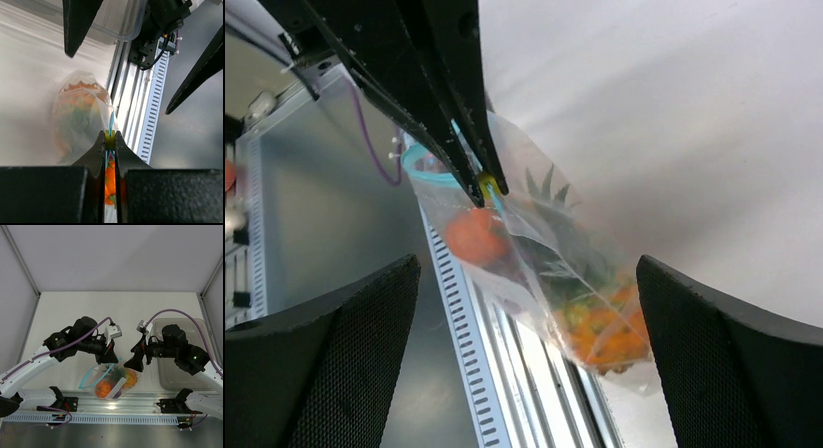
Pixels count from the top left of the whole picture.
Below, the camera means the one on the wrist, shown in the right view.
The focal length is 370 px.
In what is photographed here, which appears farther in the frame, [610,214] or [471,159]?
[610,214]

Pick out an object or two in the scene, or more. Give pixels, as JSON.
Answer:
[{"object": "pineapple", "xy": [603, 322]}, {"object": "bag", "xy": [543, 271]}, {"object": "teal strip", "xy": [497, 201]}]

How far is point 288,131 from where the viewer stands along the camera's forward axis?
73.2 cm

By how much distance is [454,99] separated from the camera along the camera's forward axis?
15.1cm

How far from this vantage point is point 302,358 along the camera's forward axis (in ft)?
0.238

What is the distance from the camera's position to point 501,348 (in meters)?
0.430

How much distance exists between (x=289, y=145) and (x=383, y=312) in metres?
0.764

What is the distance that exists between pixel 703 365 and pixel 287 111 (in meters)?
0.900

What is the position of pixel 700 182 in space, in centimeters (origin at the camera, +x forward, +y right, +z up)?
(39.1, 18.5, 4.6)

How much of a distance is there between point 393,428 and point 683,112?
0.524 m

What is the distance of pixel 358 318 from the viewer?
95 millimetres

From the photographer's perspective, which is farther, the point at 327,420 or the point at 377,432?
the point at 377,432

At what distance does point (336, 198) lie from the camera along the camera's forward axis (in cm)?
61.9

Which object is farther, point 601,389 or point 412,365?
point 412,365

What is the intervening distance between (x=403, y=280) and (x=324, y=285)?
0.533 m

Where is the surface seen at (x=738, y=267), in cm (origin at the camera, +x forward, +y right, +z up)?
(35.6, 20.6, -4.1)

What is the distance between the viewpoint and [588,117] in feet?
1.537

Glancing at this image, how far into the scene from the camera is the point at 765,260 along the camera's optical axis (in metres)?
0.348
